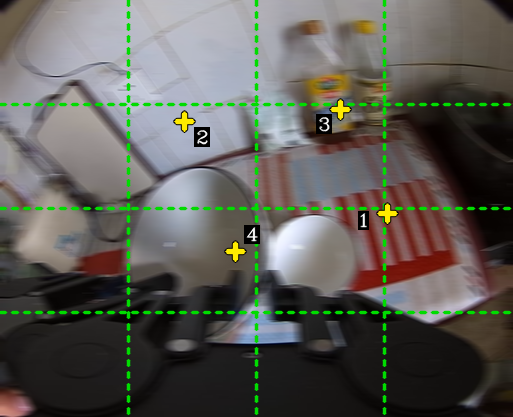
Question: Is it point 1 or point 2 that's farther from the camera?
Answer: Point 2.

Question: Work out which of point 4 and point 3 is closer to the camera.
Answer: Point 4.

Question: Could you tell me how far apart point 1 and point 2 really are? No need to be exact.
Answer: 46 centimeters.

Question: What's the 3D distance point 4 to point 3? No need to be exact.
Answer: 37 centimeters.

